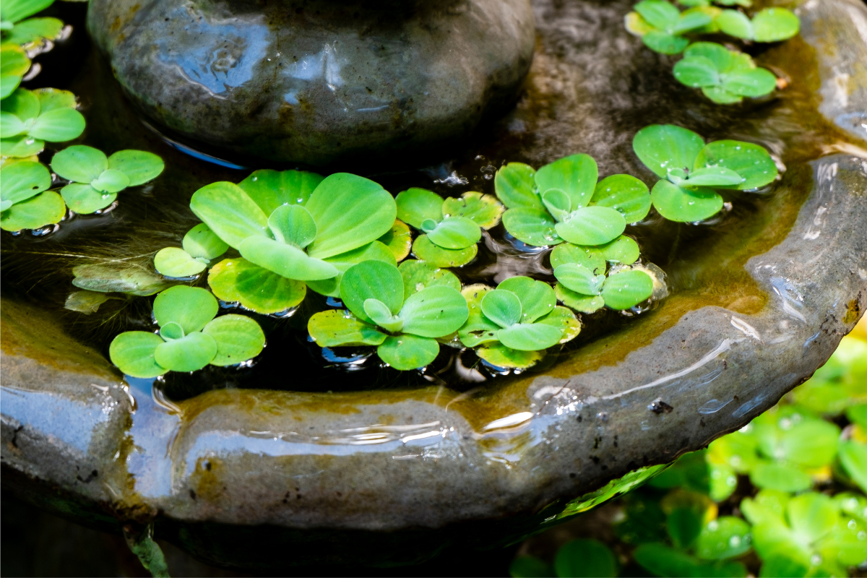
In reality, the rosette of green leaves at (294,233) is 3 inches wide.
The depth of the rosette of green leaves at (294,233) is 19 inches.
